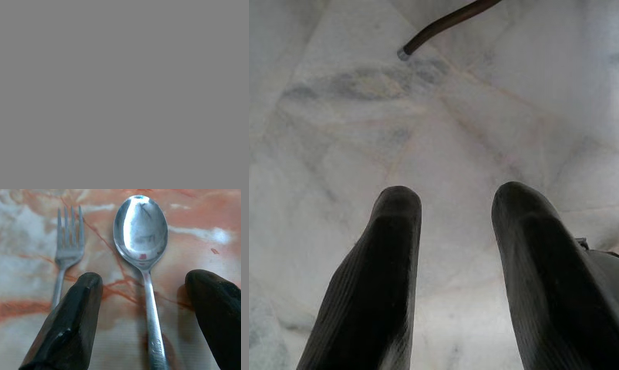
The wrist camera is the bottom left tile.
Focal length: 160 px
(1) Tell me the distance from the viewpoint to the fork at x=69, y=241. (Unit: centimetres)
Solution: 12.9 cm
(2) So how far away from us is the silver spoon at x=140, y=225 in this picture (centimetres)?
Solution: 11.4 cm
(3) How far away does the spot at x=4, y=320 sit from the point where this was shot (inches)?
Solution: 4.2 in
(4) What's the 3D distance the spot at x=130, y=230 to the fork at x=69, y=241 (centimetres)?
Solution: 5.1 cm
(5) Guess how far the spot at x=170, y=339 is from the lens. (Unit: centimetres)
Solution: 9.5 cm
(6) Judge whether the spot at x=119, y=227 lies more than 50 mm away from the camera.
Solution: Yes
